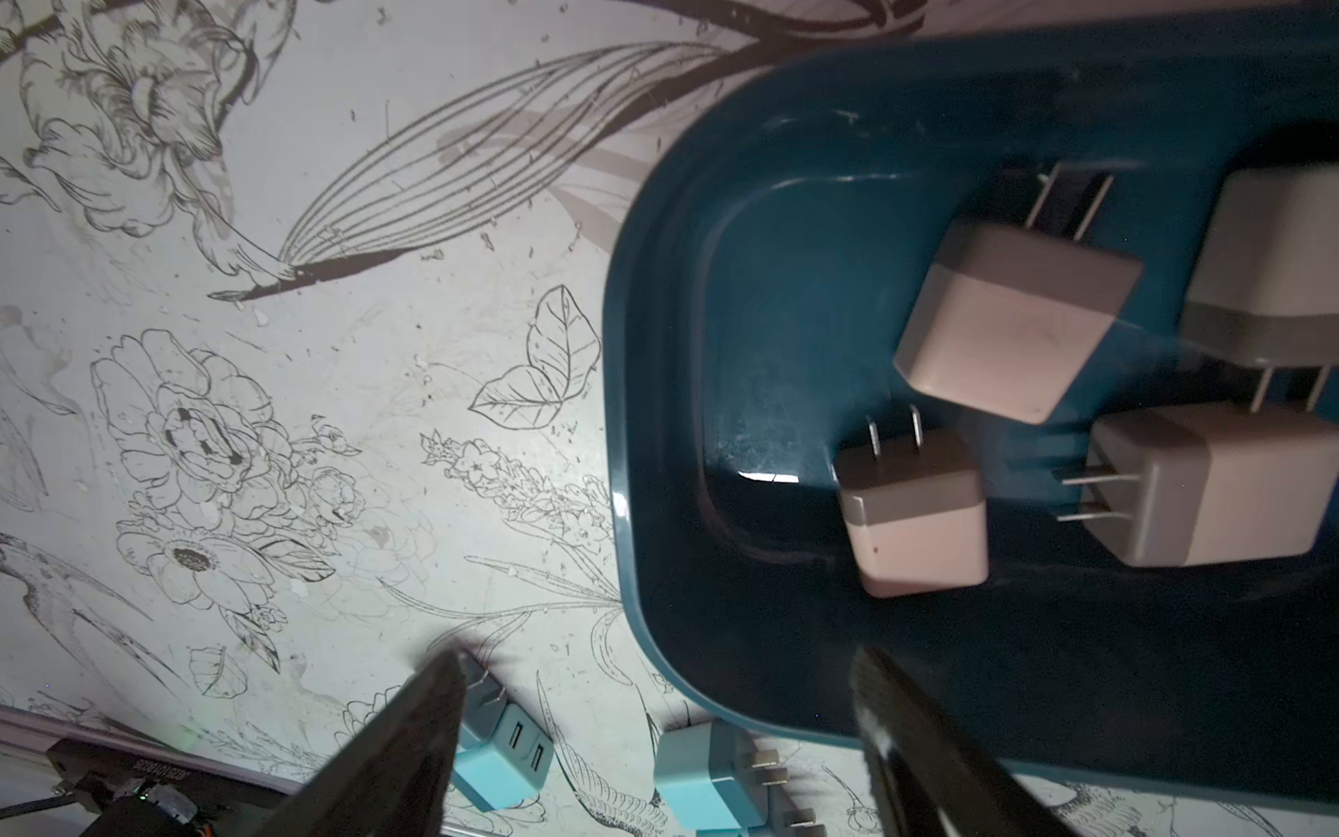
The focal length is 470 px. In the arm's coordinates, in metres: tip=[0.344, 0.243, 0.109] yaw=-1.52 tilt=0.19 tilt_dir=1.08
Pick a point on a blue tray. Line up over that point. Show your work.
Blue tray: pixel (1141, 678)
Where the gripper would land: (704, 458)
Gap right in the image: about 0.145 m
Gap up in the image: about -0.046 m
Image right, in the arm's axes = (cos(yaw), sin(yaw)) = (cos(-1.52), sin(-1.52)) = (0.051, -0.999)
Image up, in the arm's axes = (-sin(yaw), cos(yaw)) = (0.999, 0.051)
Move = gap right * image right + gap up * image up = 0.145 * (0.051, -0.999) + (-0.046) * (0.999, 0.051) = (-0.039, -0.147) m
Goal = tip + move = (0.344, 0.243) + (-0.039, -0.147) = (0.305, 0.096) m
Distance to move = sqrt((-0.039)^2 + (-0.147)^2) = 0.152 m
Lined up before moving (within 0.02 m)? 0.152 >= 0.02, so no
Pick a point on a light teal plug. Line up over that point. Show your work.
Light teal plug: pixel (499, 768)
Where the gripper would land: (704, 458)
Gap right in the image: about -0.099 m
Gap up in the image: about -0.167 m
Image right, in the arm's axes = (cos(yaw), sin(yaw)) = (cos(-1.52), sin(-1.52)) = (0.051, -0.999)
Image up, in the arm's axes = (-sin(yaw), cos(yaw)) = (0.999, 0.051)
Move = gap right * image right + gap up * image up = -0.099 * (0.051, -0.999) + (-0.167) * (0.999, 0.051) = (-0.172, 0.090) m
Goal = tip + move = (0.344, 0.243) + (-0.172, 0.090) = (0.172, 0.333) m
Distance to move = sqrt((-0.172)^2 + 0.090^2) = 0.194 m
Lined up before moving (within 0.02 m)? 0.194 >= 0.02, so no
